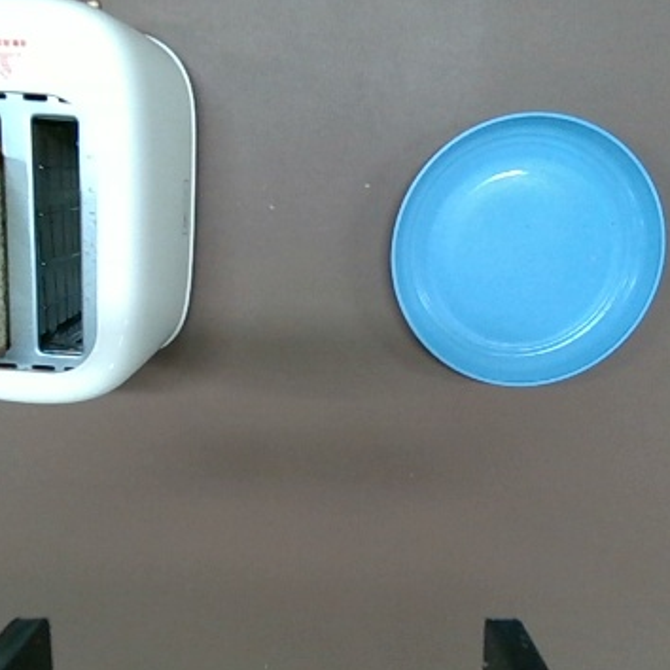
(1) Suppose a robot must pull the toaster, not push it, so it ends up further off-centre in the image. Which side of the toaster should the gripper hold, left or right?
Solution: left
(2) If I poke the toaster on its right side, will it slide toward the centre of the photo?
Solution: no
